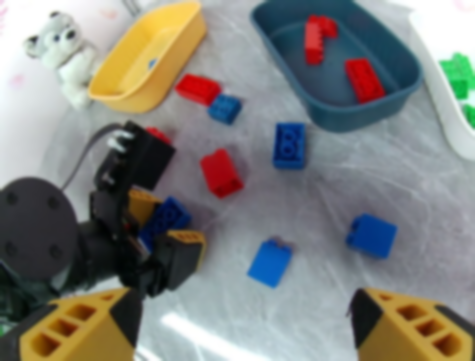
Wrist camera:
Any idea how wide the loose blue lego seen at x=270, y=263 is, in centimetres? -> 3.3
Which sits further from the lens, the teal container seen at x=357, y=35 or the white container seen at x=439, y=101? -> teal container
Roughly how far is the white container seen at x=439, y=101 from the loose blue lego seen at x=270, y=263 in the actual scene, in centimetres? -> 28.4
